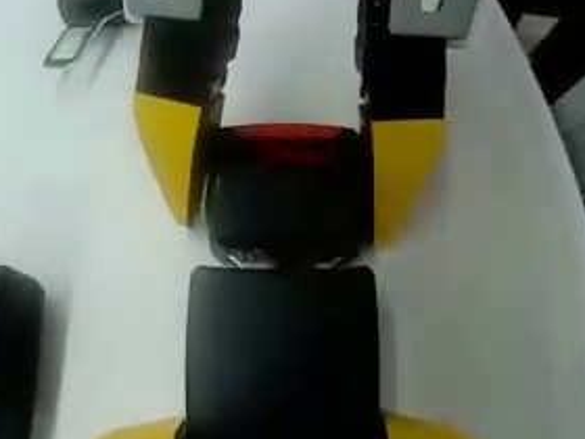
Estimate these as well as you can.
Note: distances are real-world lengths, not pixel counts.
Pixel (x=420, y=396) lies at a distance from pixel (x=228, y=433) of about 6 centimeters.
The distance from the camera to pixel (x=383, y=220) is 14 centimeters.
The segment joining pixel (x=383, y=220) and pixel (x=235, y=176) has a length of 5 centimeters.
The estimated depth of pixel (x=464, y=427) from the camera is 12 centimeters.
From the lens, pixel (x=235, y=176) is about 13 centimeters away.
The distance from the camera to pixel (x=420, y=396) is 13 centimeters.
